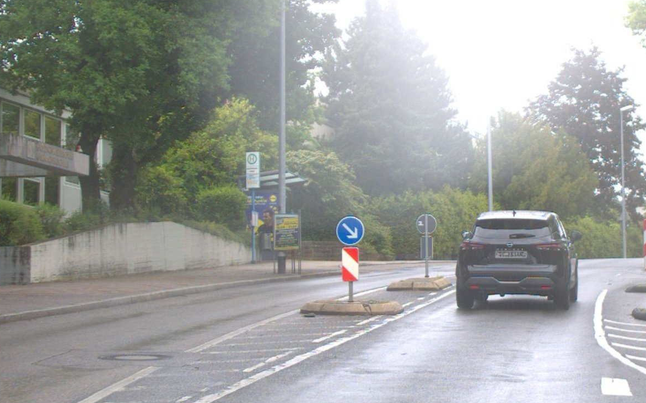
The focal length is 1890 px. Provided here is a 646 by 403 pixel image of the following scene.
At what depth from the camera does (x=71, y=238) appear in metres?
42.6

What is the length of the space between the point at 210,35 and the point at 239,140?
751 inches

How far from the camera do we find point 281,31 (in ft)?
145

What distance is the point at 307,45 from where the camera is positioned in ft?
169

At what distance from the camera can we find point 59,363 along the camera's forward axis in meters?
18.6

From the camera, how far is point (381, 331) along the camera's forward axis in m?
25.0

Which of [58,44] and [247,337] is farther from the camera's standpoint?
[58,44]

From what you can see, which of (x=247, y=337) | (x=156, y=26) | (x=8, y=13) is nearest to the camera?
(x=247, y=337)

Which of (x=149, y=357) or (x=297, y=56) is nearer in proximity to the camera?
(x=149, y=357)

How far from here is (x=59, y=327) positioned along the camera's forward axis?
24.9 meters

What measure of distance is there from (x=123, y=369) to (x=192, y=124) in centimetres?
3214

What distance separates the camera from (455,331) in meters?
25.5

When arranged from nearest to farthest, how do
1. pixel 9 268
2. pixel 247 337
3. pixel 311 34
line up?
pixel 247 337 → pixel 9 268 → pixel 311 34

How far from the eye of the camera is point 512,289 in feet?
96.7

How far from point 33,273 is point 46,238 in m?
1.70

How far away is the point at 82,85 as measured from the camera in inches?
1644

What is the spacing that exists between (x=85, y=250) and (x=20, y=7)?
283 inches

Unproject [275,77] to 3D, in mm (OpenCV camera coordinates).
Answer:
(-1264, -3326, 50966)

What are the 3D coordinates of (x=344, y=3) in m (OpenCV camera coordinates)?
(0.58, -5.37, 51.53)

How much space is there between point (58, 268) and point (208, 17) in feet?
25.4

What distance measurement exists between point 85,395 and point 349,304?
516 inches

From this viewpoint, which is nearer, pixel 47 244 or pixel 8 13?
pixel 47 244

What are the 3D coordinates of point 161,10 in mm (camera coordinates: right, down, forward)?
(-3640, -4275, 42648)
